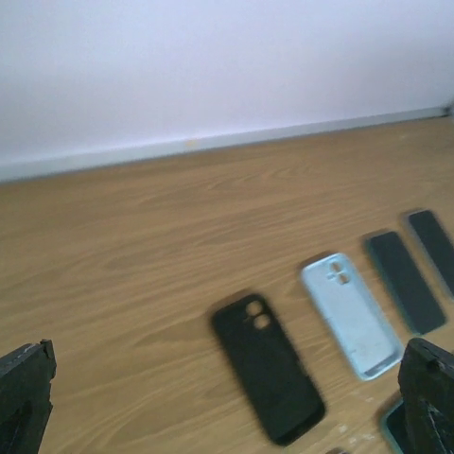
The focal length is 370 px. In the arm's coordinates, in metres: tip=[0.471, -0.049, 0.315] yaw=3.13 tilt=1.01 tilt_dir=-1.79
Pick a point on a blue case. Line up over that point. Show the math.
Blue case: pixel (351, 315)
Where the gripper would land: (127, 426)
Offset right in the picture ≈ 0.263 m
Offset up in the picture ≈ 0.127 m
Picture right, in the arm's axes = (cos(yaw), sin(yaw)) = (cos(3.13), sin(3.13)) = (-1.000, 0.012)
Picture up, in the arm's axes = (-sin(yaw), cos(yaw)) = (-0.012, -1.000)
Move = offset right · picture right + offset up · picture up = 0.263 · (-1.000, 0.012) + 0.127 · (-0.012, -1.000) = (-0.265, -0.124) m
Target = tip + move = (0.471, -0.049) + (-0.265, -0.124) = (0.206, -0.173) m
Length of the move = √((-0.265)² + (-0.124)²) = 0.293 m
Lined up before moving (within 0.02 m)? 0.293 ≥ 0.02, so no
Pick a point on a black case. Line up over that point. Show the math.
Black case: pixel (266, 367)
Where the gripper would land: (127, 426)
Offset right in the picture ≈ 0.140 m
Offset up in the picture ≈ 0.059 m
Picture right, in the arm's axes = (cos(yaw), sin(yaw)) = (cos(3.13), sin(3.13)) = (-1.000, 0.012)
Picture up, in the arm's axes = (-sin(yaw), cos(yaw)) = (-0.012, -1.000)
Move = offset right · picture right + offset up · picture up = 0.140 · (-1.000, 0.012) + 0.059 · (-0.012, -1.000) = (-0.141, -0.057) m
Target = tip + move = (0.471, -0.049) + (-0.141, -0.057) = (0.330, -0.106) m
Length of the move = √((-0.141)² + (-0.057)²) = 0.152 m
Lined up before moving (within 0.02 m)? 0.152 ≥ 0.02, so no
